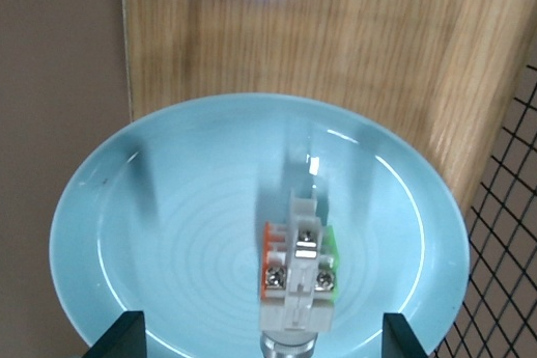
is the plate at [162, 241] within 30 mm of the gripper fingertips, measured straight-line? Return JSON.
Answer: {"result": false}
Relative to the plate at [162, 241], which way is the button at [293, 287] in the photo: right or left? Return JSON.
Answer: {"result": "right"}
